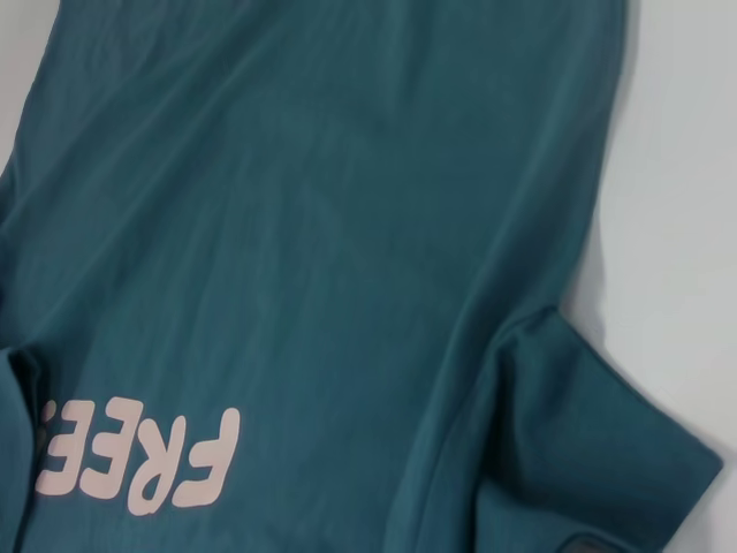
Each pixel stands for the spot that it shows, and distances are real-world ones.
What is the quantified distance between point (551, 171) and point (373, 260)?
91mm

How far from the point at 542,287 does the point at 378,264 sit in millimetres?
86

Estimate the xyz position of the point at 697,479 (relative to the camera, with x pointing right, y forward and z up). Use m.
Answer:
(0.101, 0.221, -0.063)

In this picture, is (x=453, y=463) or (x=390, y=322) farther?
(x=390, y=322)

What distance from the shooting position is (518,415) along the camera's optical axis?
25.8 cm

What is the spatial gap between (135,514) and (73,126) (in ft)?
1.066

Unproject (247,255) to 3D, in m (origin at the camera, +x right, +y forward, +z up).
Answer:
(-0.070, 0.381, 0.013)

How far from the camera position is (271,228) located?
0.379 metres

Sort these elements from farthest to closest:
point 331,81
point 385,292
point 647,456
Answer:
1. point 331,81
2. point 385,292
3. point 647,456

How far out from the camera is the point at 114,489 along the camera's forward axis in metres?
0.364

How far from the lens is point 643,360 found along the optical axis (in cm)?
24.8

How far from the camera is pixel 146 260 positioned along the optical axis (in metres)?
0.426

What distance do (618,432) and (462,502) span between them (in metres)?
0.059

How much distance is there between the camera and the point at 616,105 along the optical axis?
0.970 feet

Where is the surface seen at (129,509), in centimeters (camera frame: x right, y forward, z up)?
(-12.3, 35.2, -11.6)

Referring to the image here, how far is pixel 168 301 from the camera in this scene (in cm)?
40.2

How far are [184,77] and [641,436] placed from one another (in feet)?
1.250

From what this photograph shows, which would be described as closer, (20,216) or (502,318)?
(502,318)

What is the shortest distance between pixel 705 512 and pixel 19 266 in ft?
1.526

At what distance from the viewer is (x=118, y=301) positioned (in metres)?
0.426

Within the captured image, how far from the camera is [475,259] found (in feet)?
0.988

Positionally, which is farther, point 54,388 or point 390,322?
point 54,388

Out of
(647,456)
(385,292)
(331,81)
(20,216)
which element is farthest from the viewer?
(20,216)
